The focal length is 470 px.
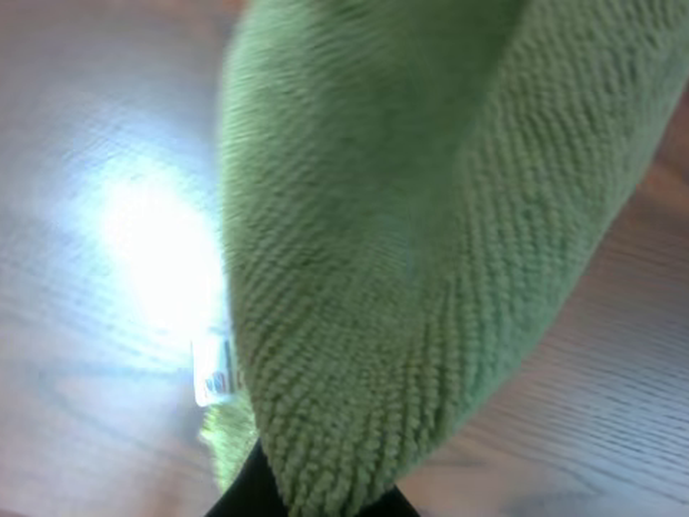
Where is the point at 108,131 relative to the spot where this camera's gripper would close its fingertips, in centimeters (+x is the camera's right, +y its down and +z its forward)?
(-10.1, -9.3, 11.0)

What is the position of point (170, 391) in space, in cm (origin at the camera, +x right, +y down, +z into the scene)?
(-10.6, 8.1, 27.5)

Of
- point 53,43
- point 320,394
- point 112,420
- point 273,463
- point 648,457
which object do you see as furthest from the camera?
point 648,457

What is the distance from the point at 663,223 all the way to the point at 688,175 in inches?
0.93

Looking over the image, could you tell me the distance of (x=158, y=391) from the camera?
10.84 inches

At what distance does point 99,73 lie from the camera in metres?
0.193

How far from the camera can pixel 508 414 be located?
28.9 cm

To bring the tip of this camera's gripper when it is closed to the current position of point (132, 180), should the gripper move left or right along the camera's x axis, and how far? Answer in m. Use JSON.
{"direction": "left", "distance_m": 0.094}

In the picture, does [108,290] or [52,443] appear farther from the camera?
[52,443]

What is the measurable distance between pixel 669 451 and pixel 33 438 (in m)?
0.410

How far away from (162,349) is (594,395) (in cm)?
25.4

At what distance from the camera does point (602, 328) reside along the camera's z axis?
26.2 cm

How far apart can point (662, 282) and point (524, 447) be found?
5.10 inches

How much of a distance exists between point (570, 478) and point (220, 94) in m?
0.319

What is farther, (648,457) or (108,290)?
(648,457)

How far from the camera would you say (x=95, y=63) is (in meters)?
0.192

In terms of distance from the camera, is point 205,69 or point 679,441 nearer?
point 205,69

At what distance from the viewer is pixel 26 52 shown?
7.41 inches

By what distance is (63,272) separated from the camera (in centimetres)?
23.7

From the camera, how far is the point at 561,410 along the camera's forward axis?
0.946 feet

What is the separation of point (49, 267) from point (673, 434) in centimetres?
37.8

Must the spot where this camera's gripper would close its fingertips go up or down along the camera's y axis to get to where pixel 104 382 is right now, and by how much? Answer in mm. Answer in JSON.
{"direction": "down", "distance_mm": 41}

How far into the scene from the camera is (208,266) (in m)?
0.238

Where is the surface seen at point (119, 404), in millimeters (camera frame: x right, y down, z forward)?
(-140, 91, 280)

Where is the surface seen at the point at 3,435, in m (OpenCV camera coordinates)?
(-0.226, 0.118, 0.291)

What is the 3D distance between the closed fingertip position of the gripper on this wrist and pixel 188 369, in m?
0.196

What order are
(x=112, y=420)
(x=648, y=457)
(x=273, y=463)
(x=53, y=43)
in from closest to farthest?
(x=273, y=463), (x=53, y=43), (x=112, y=420), (x=648, y=457)
